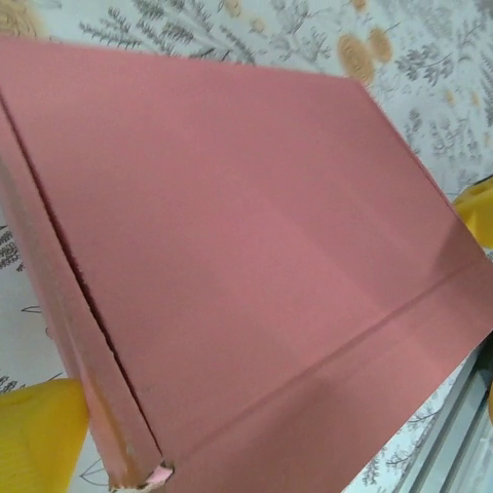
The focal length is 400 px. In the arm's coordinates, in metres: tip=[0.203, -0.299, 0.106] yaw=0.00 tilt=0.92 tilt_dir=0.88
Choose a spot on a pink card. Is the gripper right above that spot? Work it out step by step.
Pink card: pixel (260, 281)
Spot straight below the gripper: (261, 389)
Error right in the image ≈ 0.007 m
Error up in the image ≈ 0.029 m
Image right, in the arm's axes = (cos(yaw), sin(yaw)) = (cos(0.00), sin(0.00)) = (1.000, 0.000)
Image up, in the arm's axes = (-sin(yaw), cos(yaw)) = (0.000, 1.000)
Move = error right · image right + error up · image up = 0.007 · (1.000, 0.000) + 0.029 · (0.000, 1.000) = (0.007, 0.029) m
New position = tip + move = (0.203, -0.299) + (0.007, 0.029) = (0.210, -0.270) m
Length of the move = √(0.007² + 0.029²) = 0.030 m
Lined up (within 0.02 m)? 0.030 ≥ 0.02, so no
